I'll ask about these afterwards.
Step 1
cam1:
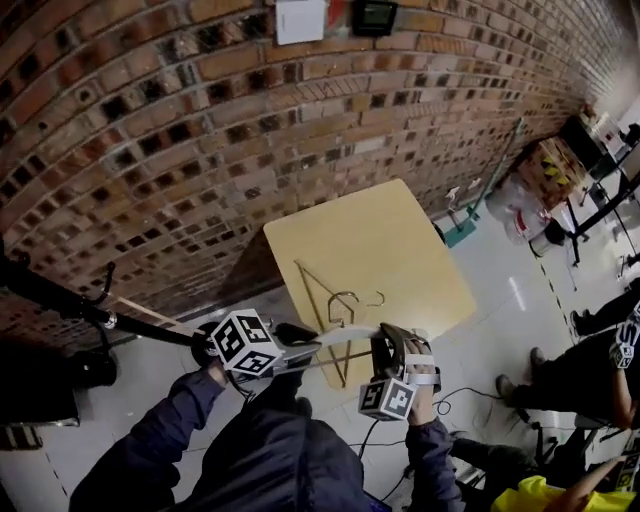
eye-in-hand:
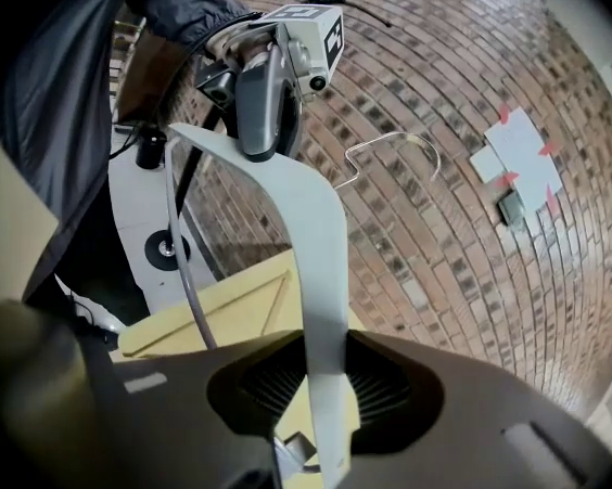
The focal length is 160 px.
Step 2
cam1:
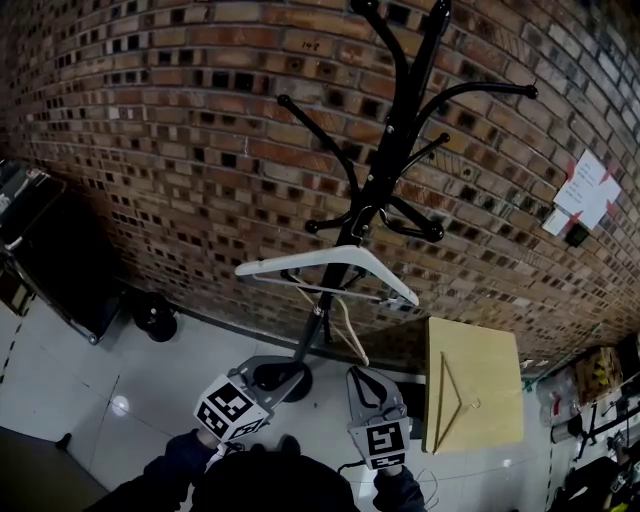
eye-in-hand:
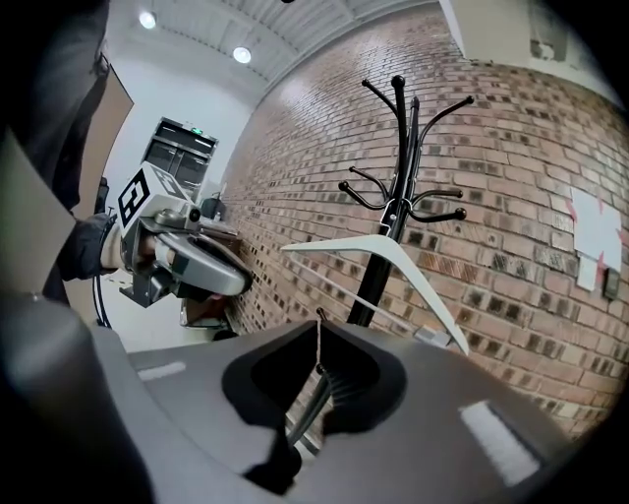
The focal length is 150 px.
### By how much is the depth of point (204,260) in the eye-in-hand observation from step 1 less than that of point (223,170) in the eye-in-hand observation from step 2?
245.7 centimeters.

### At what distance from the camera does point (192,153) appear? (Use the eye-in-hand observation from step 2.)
Approximately 305.2 centimeters.

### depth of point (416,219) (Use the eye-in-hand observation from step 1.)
Approximately 43.9 centimeters.

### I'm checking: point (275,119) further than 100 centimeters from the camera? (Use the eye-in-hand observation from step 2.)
Yes.

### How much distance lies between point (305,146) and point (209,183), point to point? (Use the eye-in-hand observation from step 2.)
Approximately 393.9 centimeters.

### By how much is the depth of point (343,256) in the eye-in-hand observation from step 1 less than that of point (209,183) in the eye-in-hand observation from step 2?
333.4 centimeters.

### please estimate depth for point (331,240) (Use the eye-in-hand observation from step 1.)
Approximately 10.2 centimeters.

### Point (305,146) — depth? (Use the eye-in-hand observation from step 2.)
Approximately 100.3 centimeters.

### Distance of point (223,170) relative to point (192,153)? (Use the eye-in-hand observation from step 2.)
Approximately 116.3 centimeters.

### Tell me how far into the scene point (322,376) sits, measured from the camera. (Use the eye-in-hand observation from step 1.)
Approximately 8.4 centimeters.

